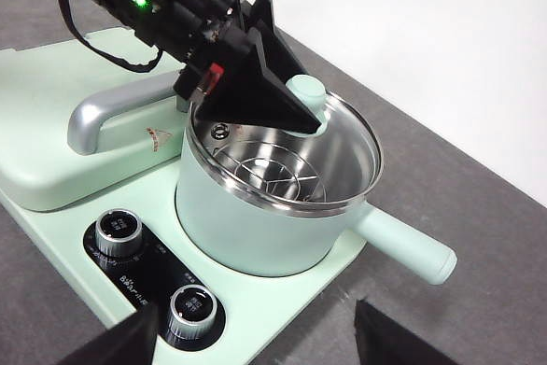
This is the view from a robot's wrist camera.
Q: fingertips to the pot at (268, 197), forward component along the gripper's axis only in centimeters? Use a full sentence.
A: The fingertips would draw level with the pot after a forward move of 16.0 cm.
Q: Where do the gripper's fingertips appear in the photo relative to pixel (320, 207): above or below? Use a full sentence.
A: The gripper's fingertips appear below pixel (320, 207) in the photo.
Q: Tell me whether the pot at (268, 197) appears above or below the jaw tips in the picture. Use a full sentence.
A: In the picture, the pot at (268, 197) is above the jaw tips.
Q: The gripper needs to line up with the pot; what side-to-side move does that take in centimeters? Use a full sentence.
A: The lateral shift required before the jaws line up with the pot is 0.8 cm right.
